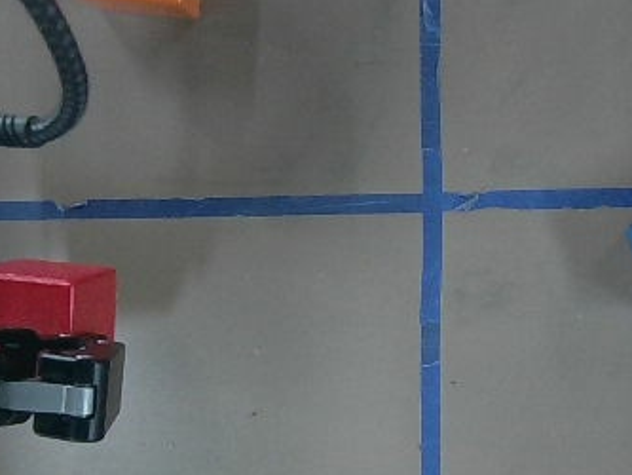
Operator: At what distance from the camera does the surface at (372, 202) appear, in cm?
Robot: 44.4 centimeters
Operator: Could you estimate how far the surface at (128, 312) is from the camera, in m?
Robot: 0.454 meters
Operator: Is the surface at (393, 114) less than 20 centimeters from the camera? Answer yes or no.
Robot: No
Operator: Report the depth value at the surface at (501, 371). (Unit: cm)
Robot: 45.2 centimeters
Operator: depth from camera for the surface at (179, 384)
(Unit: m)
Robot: 0.458 meters
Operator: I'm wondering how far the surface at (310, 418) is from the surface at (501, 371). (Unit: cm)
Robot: 10.4 centimeters
